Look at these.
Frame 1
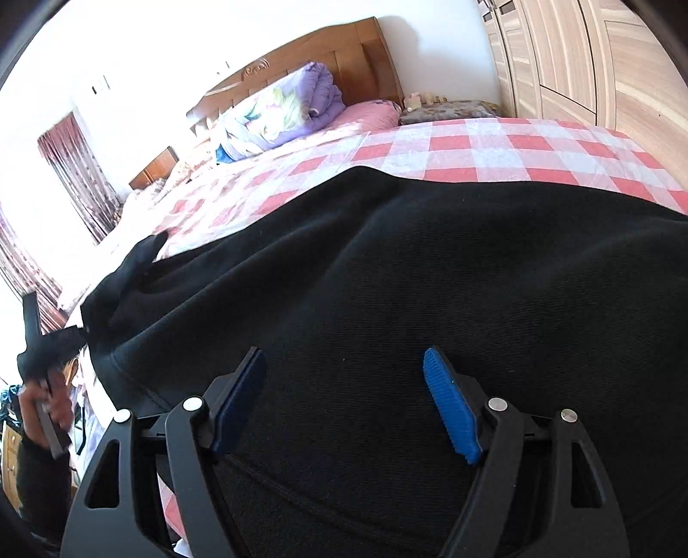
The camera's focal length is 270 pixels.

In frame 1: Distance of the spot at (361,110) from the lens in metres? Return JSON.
{"answer_m": 1.170}
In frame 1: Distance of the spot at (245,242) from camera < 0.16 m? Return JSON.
{"answer": false}
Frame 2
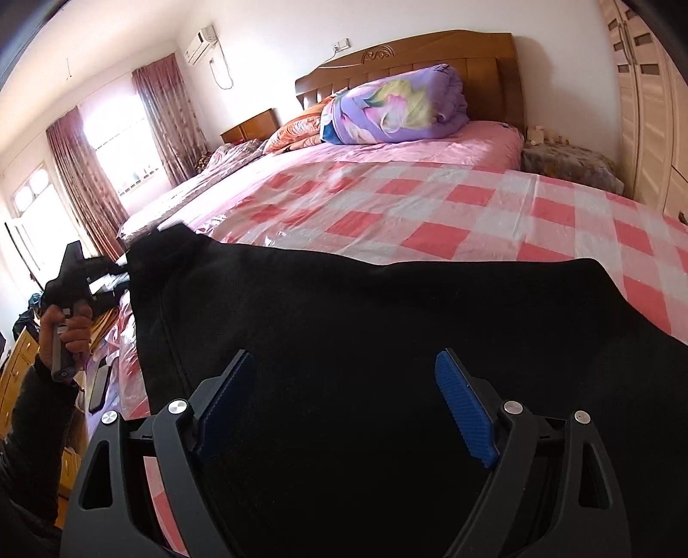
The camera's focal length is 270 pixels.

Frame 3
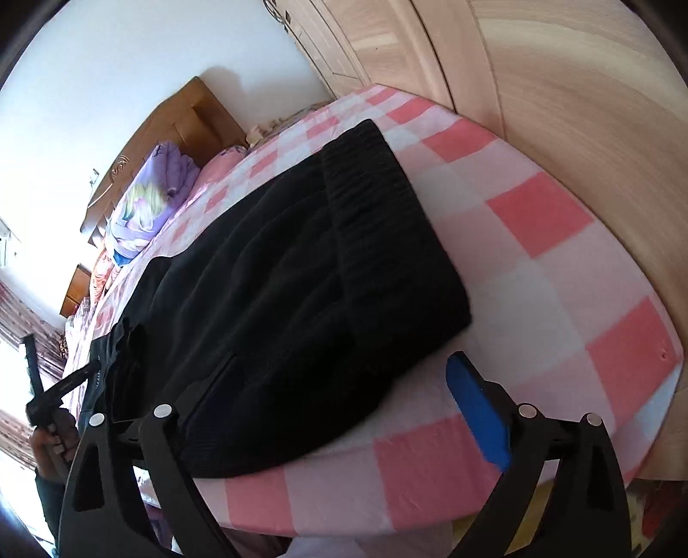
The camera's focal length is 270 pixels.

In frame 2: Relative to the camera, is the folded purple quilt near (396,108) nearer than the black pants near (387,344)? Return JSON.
{"answer": false}
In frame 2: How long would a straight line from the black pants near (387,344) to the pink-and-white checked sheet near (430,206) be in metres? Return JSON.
{"answer_m": 0.214}
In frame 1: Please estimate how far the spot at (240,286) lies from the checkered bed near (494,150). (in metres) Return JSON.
{"answer_m": 0.332}
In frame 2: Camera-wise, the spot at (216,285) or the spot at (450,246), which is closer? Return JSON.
{"answer": "spot at (450,246)"}
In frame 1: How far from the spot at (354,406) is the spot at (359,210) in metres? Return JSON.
{"answer_m": 0.157}
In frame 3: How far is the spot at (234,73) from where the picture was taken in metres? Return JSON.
{"answer_m": 1.176}
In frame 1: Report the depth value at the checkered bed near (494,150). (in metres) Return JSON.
{"answer_m": 0.269}
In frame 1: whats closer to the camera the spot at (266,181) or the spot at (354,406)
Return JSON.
{"answer": "spot at (354,406)"}
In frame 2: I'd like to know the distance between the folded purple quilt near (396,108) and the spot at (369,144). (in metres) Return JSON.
{"answer_m": 0.251}
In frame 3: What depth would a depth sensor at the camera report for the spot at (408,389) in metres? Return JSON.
{"answer_m": 0.119}
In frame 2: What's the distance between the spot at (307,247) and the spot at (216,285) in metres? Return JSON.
{"answer_m": 0.125}
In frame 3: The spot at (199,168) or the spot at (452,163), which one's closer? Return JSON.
{"answer": "spot at (452,163)"}
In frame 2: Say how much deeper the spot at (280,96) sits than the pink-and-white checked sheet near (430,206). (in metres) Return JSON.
{"answer_m": 1.869}
